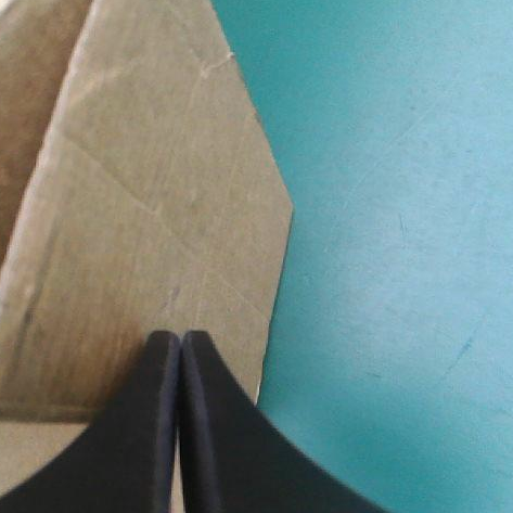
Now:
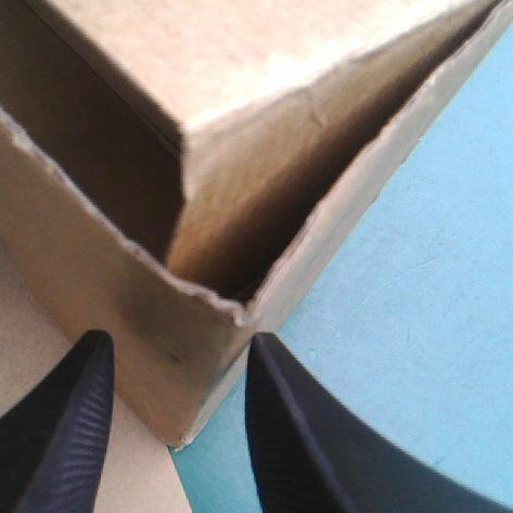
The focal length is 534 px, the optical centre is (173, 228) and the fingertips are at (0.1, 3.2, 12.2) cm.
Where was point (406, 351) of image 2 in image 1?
[403, 240]
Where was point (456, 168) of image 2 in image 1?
[407, 14]
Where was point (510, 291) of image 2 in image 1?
[509, 126]
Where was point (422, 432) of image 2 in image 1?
[442, 319]
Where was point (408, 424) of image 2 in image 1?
[424, 317]
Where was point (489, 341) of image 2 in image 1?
[495, 194]
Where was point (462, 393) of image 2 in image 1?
[478, 262]
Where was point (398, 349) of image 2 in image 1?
[394, 241]
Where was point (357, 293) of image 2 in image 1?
[336, 198]
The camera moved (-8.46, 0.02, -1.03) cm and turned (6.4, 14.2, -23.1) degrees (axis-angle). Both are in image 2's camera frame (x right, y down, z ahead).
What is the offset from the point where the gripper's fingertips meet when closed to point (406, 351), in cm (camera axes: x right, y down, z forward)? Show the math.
In image 1: (403, 240)
Lens distortion: small
With the camera's turn undone = (403, 240) rotated by (-6.4, -14.2, 23.1) degrees = (231, 356)
Disparity in x = 231 - 406 = -175 px
Pixels from centre = 231 - 173 = 58 px
Depth = (focal length × move right - pixels from centre × move ahead) / disparity = (534 × (-8.46) - 58 × (-1.03)) / (-175) = (-4517.64 - (-59.74)) / (-175) = -4457.9 / (-175) = 25.5 cm
Right of the camera = (x - centre x) × depth / focal length = (406 - 173) × 25.5 / 534 = 11.1 cm
Down from the camera = (y - centre y) × depth / focal length = (351 - 228) × 25.5 / 534 = 5.9 cm
Offset = (right, down, depth) - fingertips = (11.1, 5.9, 25.5) - (0.1, 3.2, 12.2) = (11.0, 2.7, 13.3) cm
Between the fingers? no
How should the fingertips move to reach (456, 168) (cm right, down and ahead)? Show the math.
In image 1: (407, 14)
Lens distortion: small
With the camera's turn undone = (407, 14) rotated by (-6.4, -14.2, 23.1) degrees = (306, 165)
Disparity in x = 306 - 456 = -150 px
Pixels from centre = 306 - 173 = 133 px
Depth = (focal length × move right - pixels from centre × move ahead) / disparity = (534 × (-8.46) - 133 × (-1.03)) / (-150) = (-4517.64 - (-136.99)) / (-150) = -4380.65 / (-150) = 29.2 cm
Right of the camera ≈ 15.3 cm
Down from the camera ≈ -3.2 cm
Offset = (right, down, depth) - fingertips = (15.3, -3.2, 29.2) - (0.1, 3.2, 12.2) = (15.2, -6.4, 17.0) cm
Between the fingers? no
